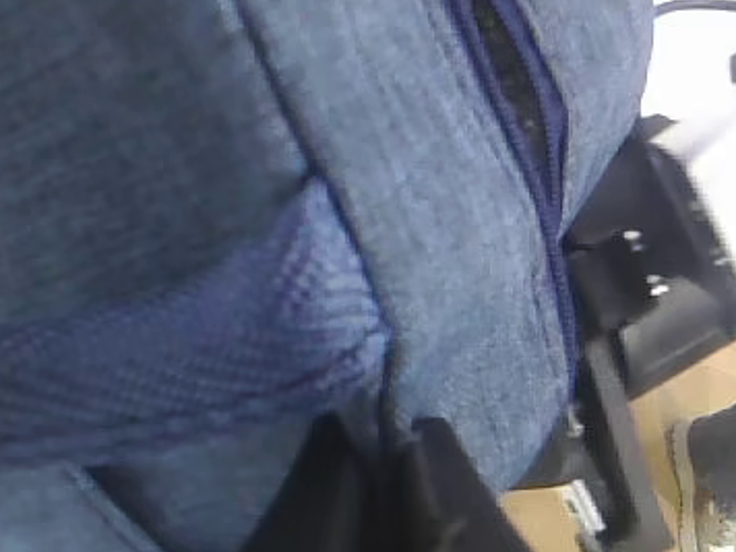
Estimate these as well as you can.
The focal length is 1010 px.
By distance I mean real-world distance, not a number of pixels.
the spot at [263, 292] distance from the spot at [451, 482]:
2.7 centimetres.
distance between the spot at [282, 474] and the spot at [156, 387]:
2.3 centimetres.
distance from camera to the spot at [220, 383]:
10.6 centimetres.
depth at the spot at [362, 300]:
10.6 centimetres.
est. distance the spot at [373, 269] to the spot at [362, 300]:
0.3 centimetres.
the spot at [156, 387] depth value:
10.7 centimetres.
